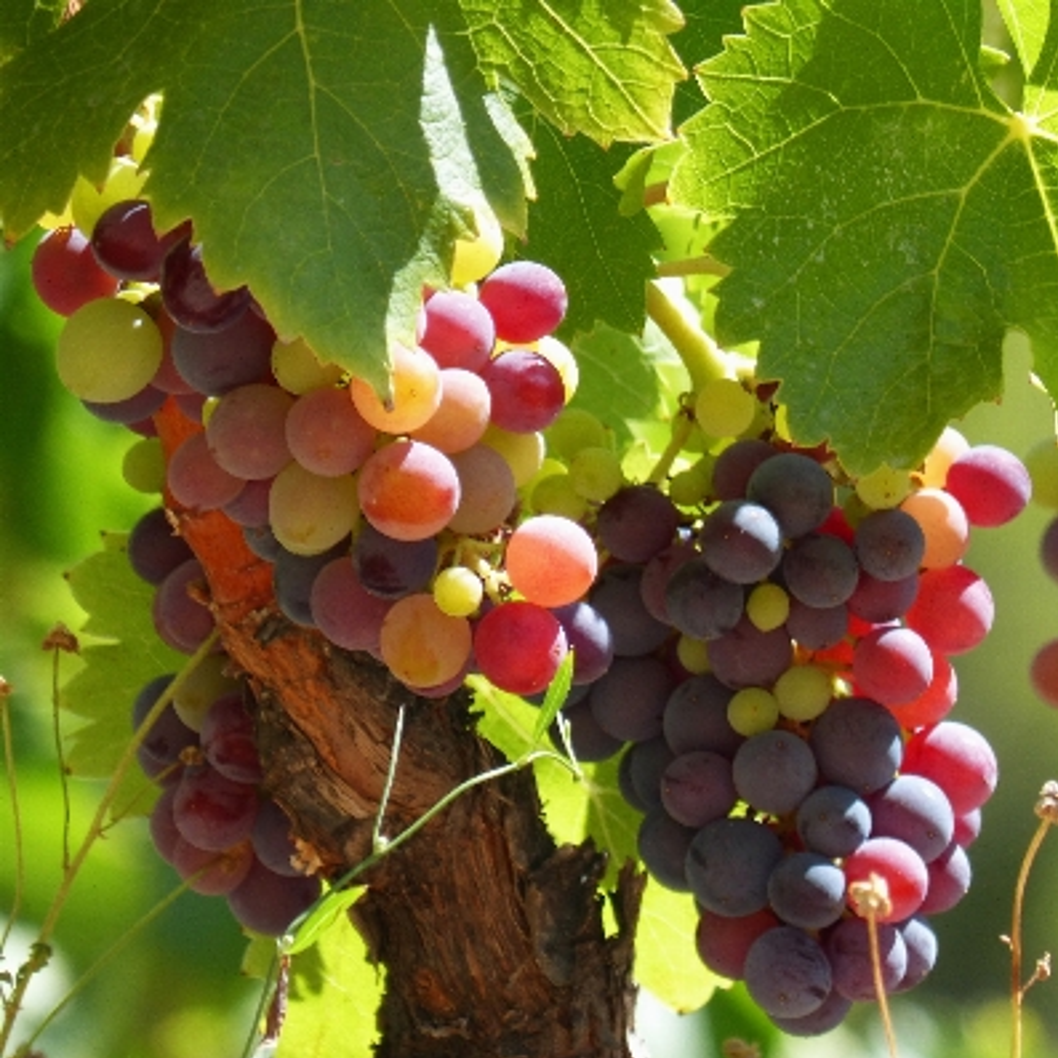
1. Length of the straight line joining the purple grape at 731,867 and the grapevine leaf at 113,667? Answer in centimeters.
12.6 cm
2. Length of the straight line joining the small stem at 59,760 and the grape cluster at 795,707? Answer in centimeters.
12.6 cm
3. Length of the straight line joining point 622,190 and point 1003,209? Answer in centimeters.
6.3 cm
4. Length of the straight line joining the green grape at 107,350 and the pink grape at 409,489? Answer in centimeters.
5.1 cm
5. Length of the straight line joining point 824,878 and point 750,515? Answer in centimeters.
5.9 cm
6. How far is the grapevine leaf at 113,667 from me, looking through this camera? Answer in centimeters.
48.1 cm
